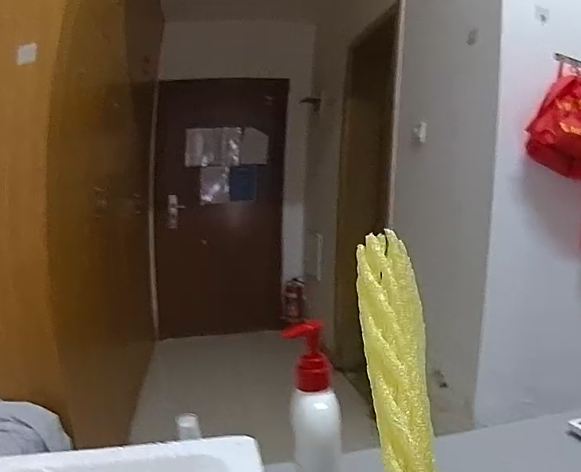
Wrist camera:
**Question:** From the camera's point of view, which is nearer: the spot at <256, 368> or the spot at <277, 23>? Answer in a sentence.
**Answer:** The nearer one is the spot at <256, 368>.

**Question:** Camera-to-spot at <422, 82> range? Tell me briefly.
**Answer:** About 1.86m from the camera.

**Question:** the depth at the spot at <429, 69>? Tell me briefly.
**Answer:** Maybe 1.82m.

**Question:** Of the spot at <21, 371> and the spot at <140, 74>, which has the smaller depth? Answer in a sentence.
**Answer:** The spot at <21, 371> is in front.

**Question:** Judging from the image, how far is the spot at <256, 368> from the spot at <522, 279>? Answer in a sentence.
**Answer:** I'd say 2.05m.

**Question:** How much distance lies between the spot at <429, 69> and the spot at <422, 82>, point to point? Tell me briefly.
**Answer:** 0.07m or so.

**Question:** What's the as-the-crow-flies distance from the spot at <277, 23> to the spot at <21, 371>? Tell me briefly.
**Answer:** Estimated: 3.39m.

